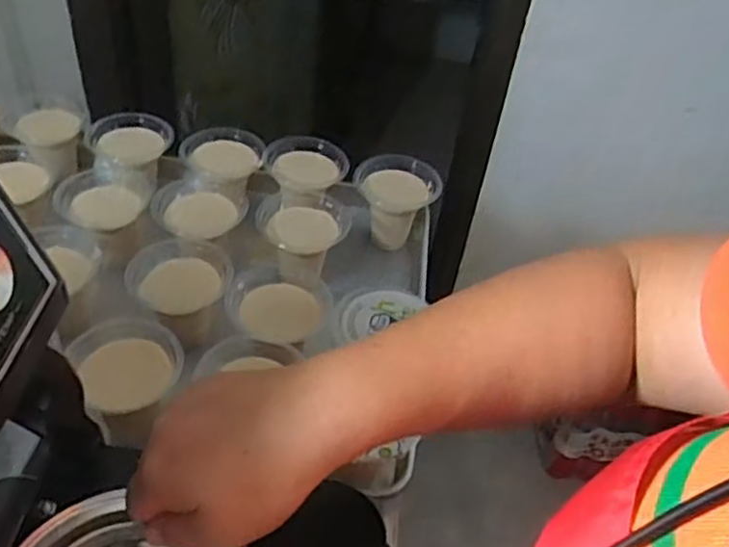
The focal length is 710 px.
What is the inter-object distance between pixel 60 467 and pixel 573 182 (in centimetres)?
110.1

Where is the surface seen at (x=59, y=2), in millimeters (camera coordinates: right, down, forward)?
(-574, -509, 1322)

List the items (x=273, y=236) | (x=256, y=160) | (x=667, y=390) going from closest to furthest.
(x=667, y=390) → (x=273, y=236) → (x=256, y=160)

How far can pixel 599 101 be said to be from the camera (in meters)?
1.18

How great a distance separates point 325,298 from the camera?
0.66m

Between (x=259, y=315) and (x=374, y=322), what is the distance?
4.09 inches

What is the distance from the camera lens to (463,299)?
373 millimetres

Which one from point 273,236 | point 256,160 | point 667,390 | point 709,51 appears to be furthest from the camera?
point 709,51

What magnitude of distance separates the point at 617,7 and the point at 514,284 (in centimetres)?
83.5

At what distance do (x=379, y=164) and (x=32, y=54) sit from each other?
1.01 metres

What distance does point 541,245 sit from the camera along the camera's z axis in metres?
1.42

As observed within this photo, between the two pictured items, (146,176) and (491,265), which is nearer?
(146,176)

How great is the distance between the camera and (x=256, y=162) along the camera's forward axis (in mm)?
795

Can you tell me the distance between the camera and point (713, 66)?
1.14 meters

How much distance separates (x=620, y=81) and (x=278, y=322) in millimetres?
787

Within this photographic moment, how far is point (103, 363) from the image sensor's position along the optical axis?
1.830 feet

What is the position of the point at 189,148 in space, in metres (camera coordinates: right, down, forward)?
(-0.204, -0.145, 0.823)

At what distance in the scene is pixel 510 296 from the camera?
36.9 centimetres

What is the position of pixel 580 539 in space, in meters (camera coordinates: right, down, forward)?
(0.079, 0.097, 0.262)

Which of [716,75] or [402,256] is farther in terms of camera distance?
[716,75]

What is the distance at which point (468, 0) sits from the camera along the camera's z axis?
2623 mm

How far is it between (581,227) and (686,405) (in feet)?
3.39

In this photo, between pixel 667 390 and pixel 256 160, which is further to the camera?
pixel 256 160
